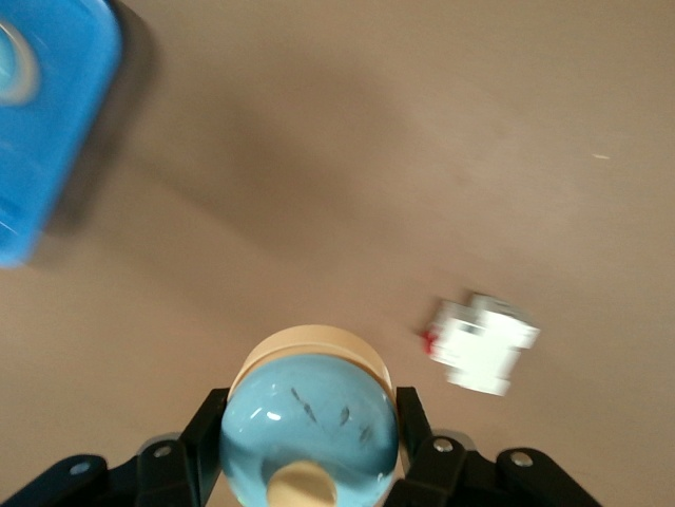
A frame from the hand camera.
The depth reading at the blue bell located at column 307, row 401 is 12.1 cm.
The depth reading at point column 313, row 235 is 36.6 cm.
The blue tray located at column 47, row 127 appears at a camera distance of 35.4 cm.
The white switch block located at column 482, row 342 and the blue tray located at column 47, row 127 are 42.1 cm apart.
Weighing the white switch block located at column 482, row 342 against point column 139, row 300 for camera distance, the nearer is the white switch block located at column 482, row 342.
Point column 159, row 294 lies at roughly 40.1 cm from the camera.
